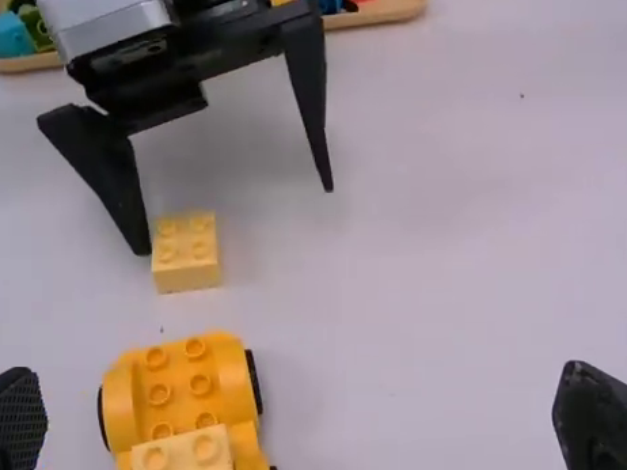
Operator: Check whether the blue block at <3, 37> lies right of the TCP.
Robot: no
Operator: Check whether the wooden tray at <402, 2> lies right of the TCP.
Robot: yes
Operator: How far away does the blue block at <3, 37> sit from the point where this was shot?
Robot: around 38.9 cm
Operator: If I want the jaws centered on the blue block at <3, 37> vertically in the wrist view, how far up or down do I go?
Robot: up by 1.0 cm
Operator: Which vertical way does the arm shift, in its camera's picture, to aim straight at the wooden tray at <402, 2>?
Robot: up
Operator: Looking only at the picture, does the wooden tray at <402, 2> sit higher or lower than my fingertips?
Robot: higher
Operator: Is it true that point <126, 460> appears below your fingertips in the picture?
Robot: yes
